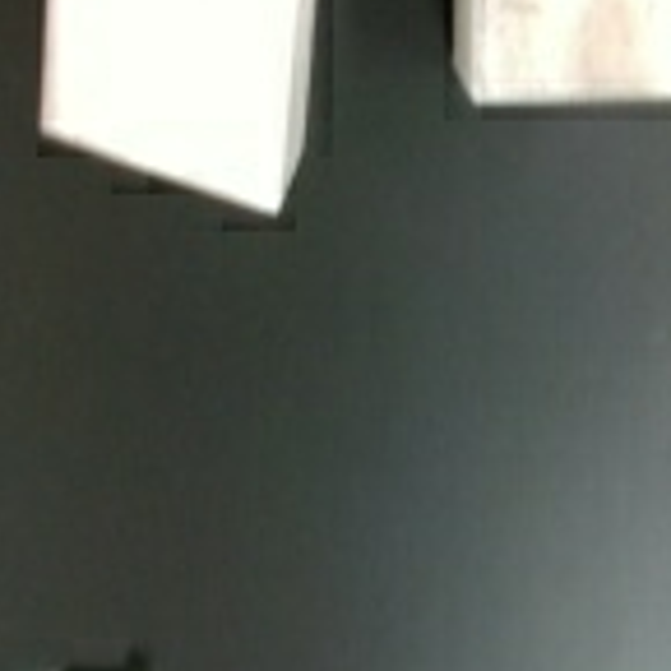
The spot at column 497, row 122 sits twelve centimetres from the camera.
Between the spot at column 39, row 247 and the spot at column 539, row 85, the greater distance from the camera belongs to the spot at column 39, row 247.
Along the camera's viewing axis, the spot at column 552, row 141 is twelve centimetres out.
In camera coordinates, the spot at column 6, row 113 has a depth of thirteen centimetres.
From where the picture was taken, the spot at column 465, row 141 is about twelve centimetres away.
